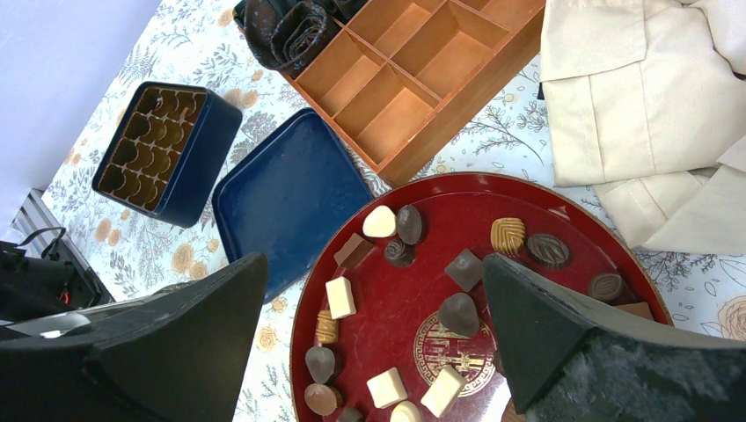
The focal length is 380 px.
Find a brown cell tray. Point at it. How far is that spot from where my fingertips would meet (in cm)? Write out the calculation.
Where the fingertips would meet: at (374, 262), depth: about 14.9 cm
Brown cell tray: at (167, 145), depth: about 52.0 cm
Ahead = object depth - fingertip depth = 52.0 - 14.9 = 37.1 cm
Right of the fingertips: about -28.7 cm
Down from the fingertips: about -11.4 cm
Total distance = sqrt(ahead^2 + right^2 + down^2) = sqrt(37.1^2 + (-28.7)^2 + (-11.4)^2) = 48.3 cm
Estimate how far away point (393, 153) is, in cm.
34.7
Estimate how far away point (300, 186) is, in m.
0.447
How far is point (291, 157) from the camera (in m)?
0.467
